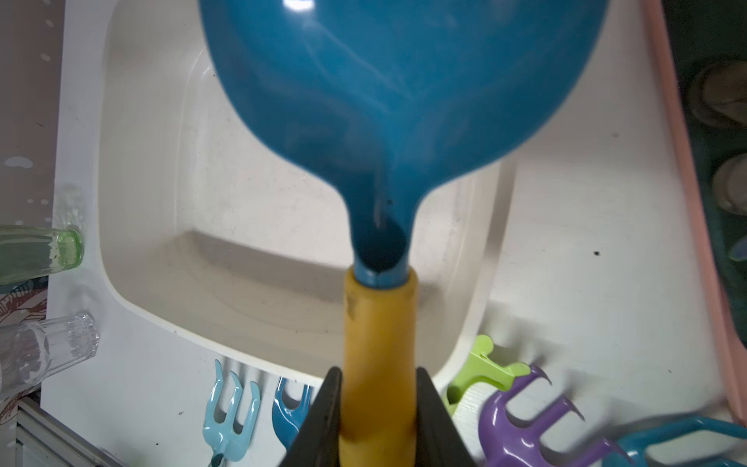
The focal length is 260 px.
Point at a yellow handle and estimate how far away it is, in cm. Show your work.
Position in the image: (377, 397)
Edges: (343, 367), (414, 368)
Size in pixels = √((414 - 343)² + (368 - 367)²) = 71 px
Physical size ≈ 1.9 cm
Distance from the camera = focal length · physical size / size in pixels = 260 · 1.9 / 71 = 7.0 cm
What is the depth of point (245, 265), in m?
0.293
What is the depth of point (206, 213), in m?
0.309
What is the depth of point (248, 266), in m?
0.292
